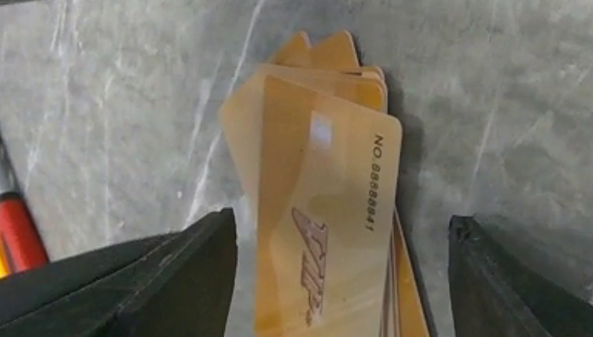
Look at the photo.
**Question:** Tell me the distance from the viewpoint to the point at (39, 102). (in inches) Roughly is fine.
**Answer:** 15 inches.

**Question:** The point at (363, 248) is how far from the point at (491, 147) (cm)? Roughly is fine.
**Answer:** 5 centimeters.

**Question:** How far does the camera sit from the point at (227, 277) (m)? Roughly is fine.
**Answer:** 0.14 meters.

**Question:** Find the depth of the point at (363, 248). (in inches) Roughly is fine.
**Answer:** 7 inches.

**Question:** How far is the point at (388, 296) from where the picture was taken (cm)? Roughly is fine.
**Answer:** 17 centimeters.

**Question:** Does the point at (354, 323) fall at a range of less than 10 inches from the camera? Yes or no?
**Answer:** Yes.

